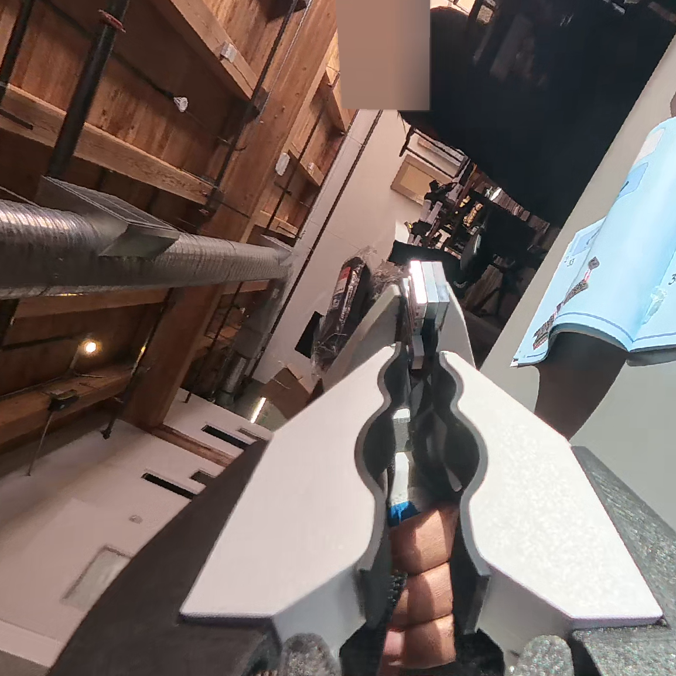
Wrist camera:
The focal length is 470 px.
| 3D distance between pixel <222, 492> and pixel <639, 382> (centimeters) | 20.5 |
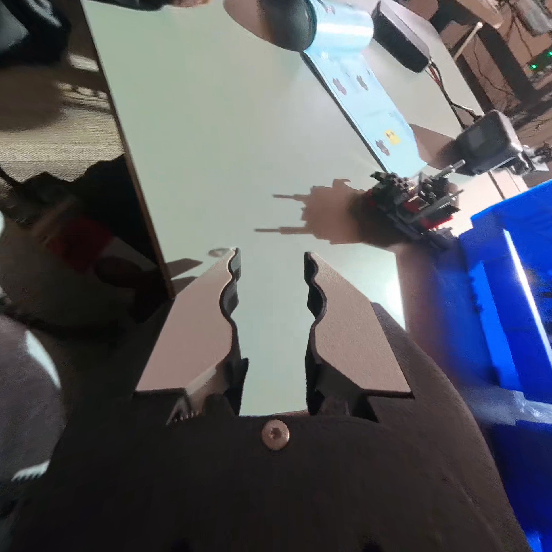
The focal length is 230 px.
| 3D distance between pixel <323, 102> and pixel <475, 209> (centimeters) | 28.9 |
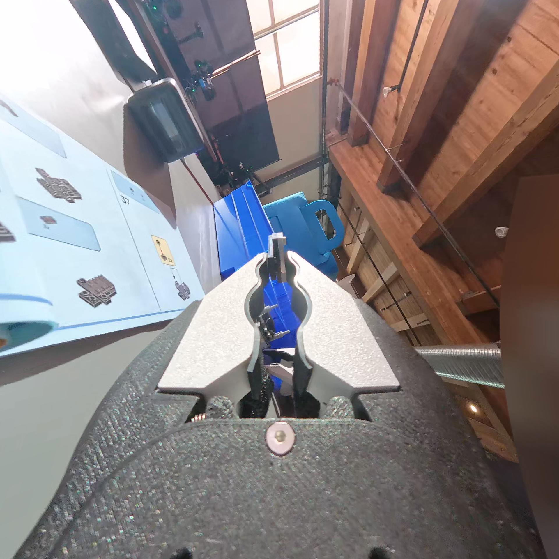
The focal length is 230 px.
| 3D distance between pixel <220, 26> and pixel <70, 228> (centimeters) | 405.8 |
